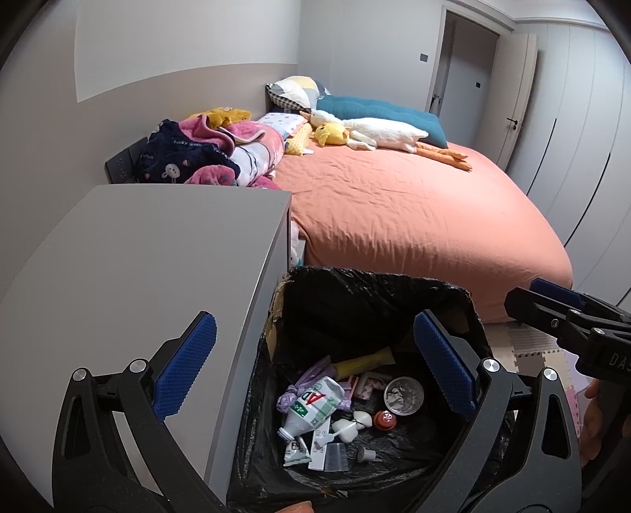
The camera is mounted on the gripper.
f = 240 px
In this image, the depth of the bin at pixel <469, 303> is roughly 33.1 centimeters.
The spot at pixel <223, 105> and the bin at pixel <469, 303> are 119.4 centimeters apart.
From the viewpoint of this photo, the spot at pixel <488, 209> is 98.1 centimeters away.
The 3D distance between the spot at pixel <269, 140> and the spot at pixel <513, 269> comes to 113.6 centimeters.
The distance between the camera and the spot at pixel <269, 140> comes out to 85.3 centimeters.
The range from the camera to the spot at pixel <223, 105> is 93.5 centimeters.
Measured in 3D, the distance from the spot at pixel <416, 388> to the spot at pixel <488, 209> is 100.3 centimeters.
